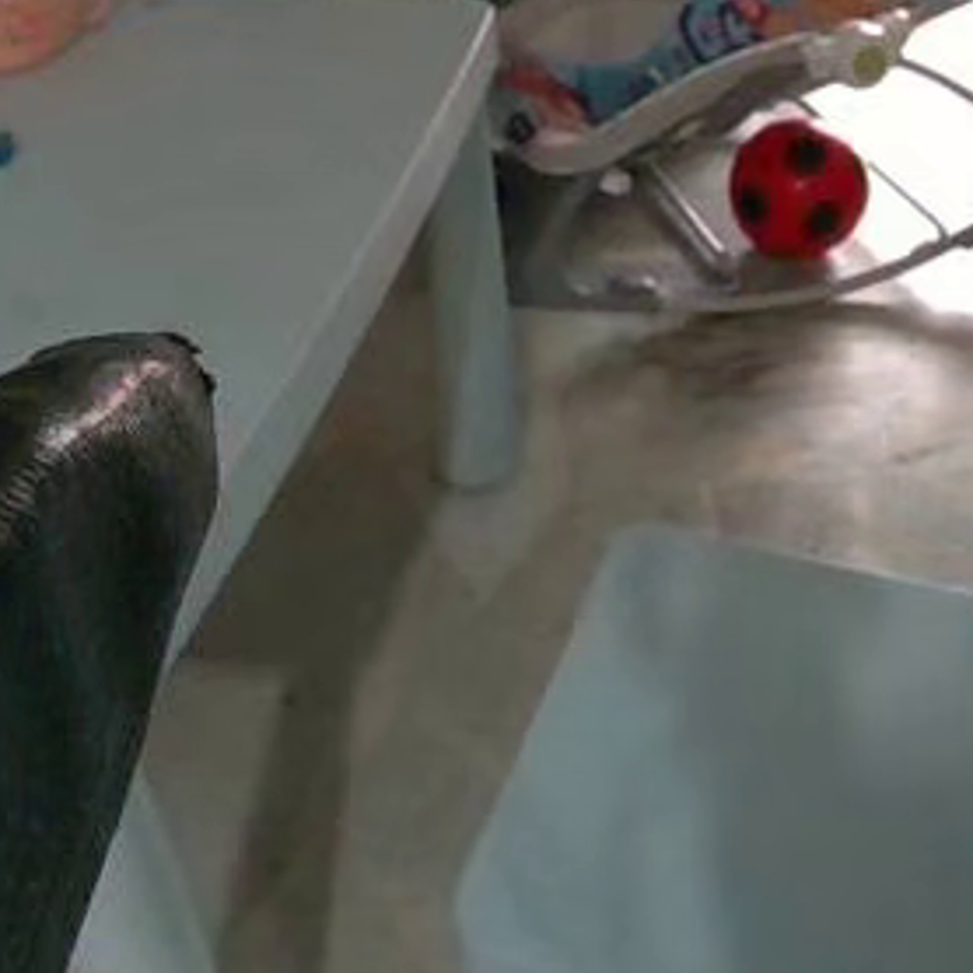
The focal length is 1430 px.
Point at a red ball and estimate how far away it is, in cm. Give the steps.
Pixel: (799, 194)
Opposite edges: (799, 117), (799, 260)
Size in pixels = 260 - 117 = 143 px
Actual size ≈ 14.6 cm
Depth = focal length · actual size / size in pixels = 1430 · 14.6 / 143 = 146.0 cm
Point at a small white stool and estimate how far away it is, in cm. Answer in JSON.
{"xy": [799, 834], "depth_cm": 64.2}
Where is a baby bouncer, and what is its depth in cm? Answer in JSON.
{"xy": [761, 61], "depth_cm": 134.3}
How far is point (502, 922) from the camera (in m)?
0.612
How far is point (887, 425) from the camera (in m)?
1.305
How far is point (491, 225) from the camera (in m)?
1.099
